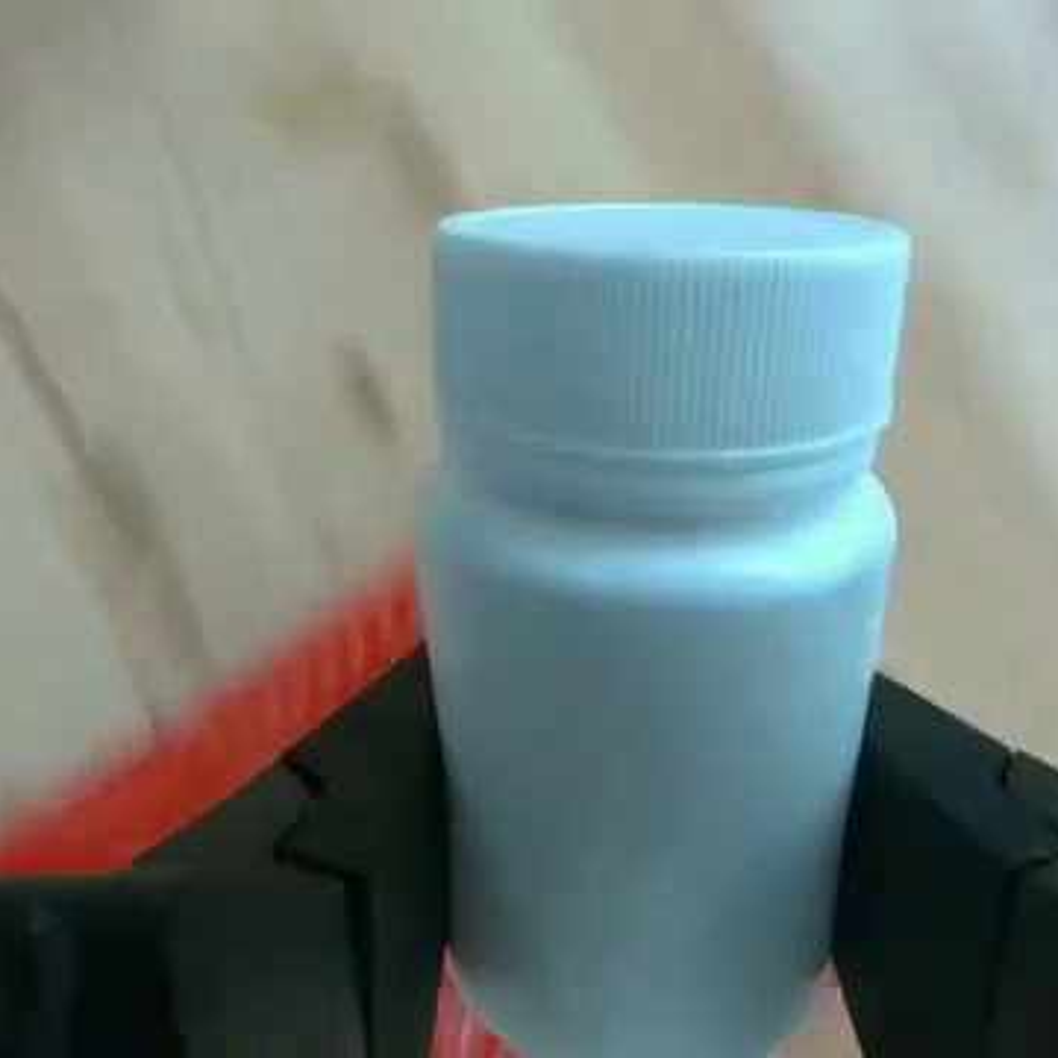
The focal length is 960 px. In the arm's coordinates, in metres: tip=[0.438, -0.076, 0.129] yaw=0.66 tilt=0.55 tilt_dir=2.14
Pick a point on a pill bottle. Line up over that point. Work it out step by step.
Pill bottle: at (662, 589)
Where the gripper would land: (645, 683)
Error right in the image: about -0.006 m
Error up in the image: about 0.004 m
Image right, in the arm's axes = (cos(yaw), sin(yaw)) = (cos(0.66), sin(0.66)) = (0.790, 0.613)
Image up, in the arm's axes = (-sin(yaw), cos(yaw)) = (-0.613, 0.790)
Move = error right * image right + error up * image up = -0.006 * (0.790, 0.613) + 0.004 * (-0.613, 0.790) = (-0.007, -0.001) m
Target = tip + move = (0.438, -0.076) + (-0.007, -0.001) = (0.431, -0.077) m
Length of the move = sqrt((-0.007)^2 + (-0.001)^2) = 0.007 m
Lined up to begin with (within 0.02 m)? 0.007 < 0.02, so yes
